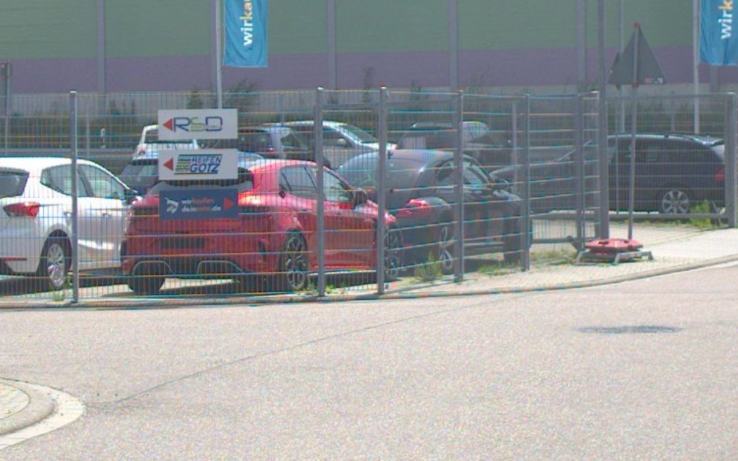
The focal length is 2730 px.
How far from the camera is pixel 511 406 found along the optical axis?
15474mm

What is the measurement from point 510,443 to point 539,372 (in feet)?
12.9

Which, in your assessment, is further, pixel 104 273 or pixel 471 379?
pixel 104 273

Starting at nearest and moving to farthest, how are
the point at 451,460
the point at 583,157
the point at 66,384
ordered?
the point at 451,460 → the point at 66,384 → the point at 583,157

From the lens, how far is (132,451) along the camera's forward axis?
12993 millimetres

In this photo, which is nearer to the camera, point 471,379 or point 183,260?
point 471,379

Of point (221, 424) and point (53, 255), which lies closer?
point (221, 424)

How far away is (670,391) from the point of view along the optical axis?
16442 millimetres

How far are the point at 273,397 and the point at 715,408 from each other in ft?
8.27

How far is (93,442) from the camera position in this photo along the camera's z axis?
1332 centimetres

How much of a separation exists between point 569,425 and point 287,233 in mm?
13423

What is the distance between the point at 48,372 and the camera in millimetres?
17898

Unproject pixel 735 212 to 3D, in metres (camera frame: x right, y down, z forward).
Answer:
(5.86, -0.29, 44.16)

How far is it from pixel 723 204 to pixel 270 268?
17.7m

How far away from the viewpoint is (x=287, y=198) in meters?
27.8

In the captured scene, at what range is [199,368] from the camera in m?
17.9

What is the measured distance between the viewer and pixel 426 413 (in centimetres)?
1498

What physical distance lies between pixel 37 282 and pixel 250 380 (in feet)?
43.7

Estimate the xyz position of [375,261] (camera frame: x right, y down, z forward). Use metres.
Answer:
(0.07, 0.33, 29.85)

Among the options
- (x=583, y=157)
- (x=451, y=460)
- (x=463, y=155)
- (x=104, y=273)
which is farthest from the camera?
(x=583, y=157)

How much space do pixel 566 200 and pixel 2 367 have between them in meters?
15.6

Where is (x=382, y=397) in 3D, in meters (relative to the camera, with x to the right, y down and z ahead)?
(0.08, 0.96, 15.85)

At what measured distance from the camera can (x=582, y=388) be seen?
16487mm
